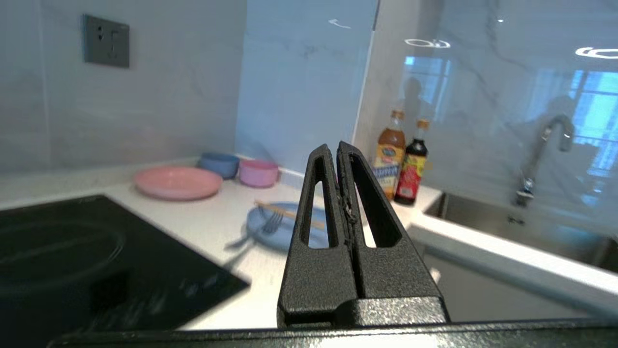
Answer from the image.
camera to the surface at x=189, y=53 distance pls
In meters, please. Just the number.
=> 0.793
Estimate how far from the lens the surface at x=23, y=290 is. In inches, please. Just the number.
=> 14.3
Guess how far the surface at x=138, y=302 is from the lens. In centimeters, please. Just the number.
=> 37.4
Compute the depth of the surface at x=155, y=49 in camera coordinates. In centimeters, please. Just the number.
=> 71.8
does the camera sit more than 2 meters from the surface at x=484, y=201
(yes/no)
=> No.
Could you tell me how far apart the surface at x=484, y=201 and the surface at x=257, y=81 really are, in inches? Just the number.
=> 34.7
